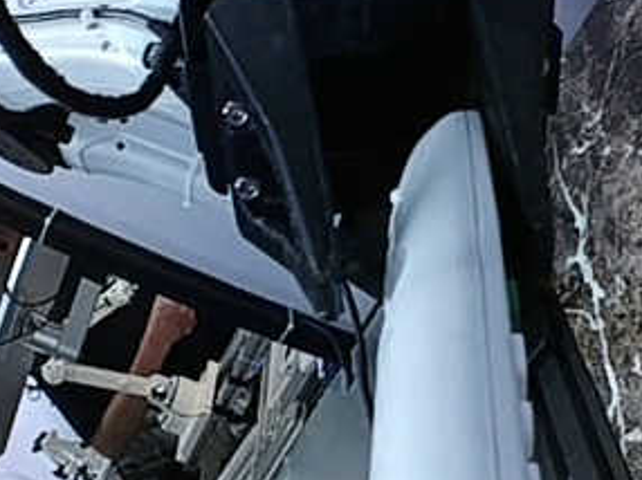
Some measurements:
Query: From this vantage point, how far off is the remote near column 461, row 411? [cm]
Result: 9.0
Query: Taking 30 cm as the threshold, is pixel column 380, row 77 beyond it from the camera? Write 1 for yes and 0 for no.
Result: 0
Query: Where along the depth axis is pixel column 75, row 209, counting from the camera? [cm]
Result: 78.4
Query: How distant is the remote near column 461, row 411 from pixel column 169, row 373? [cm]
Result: 143.8
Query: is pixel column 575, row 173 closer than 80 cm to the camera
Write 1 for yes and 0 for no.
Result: 1
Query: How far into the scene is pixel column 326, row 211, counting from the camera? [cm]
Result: 14.6
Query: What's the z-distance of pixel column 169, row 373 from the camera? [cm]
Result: 147.3
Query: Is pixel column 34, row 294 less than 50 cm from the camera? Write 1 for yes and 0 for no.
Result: 0
